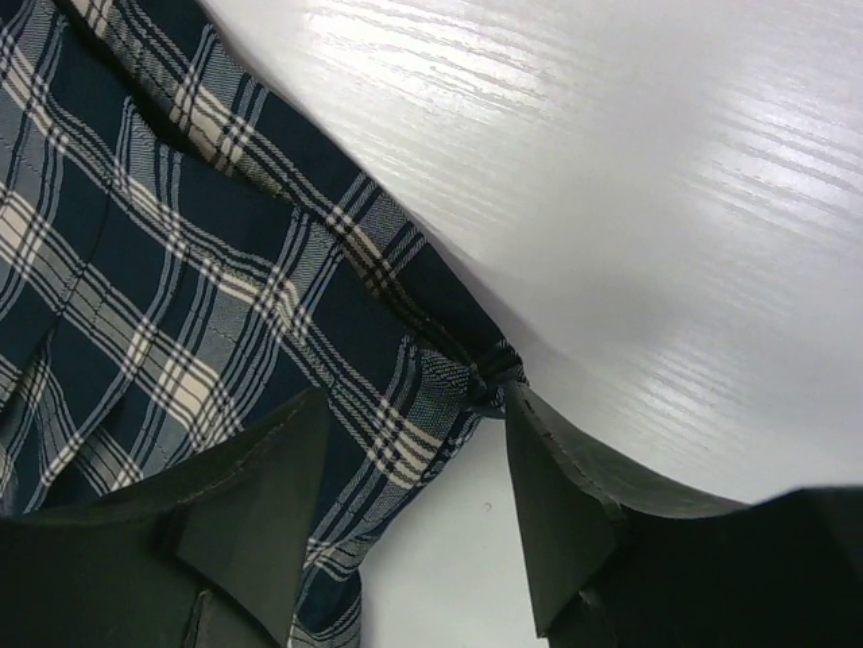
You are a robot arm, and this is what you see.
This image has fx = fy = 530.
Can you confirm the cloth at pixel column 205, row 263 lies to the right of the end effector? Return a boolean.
False
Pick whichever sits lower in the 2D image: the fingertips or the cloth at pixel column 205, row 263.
The fingertips
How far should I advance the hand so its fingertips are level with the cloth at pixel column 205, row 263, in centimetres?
8.7 centimetres
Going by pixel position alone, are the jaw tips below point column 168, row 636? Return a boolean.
False
